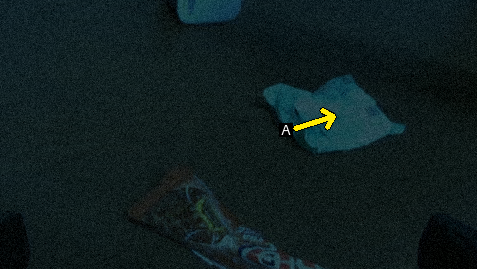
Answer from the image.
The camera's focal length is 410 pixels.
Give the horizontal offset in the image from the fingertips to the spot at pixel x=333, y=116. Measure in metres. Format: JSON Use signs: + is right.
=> {"right_m": 0.102}
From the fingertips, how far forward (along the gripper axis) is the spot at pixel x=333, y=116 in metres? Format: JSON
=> {"value_m": 0.259}
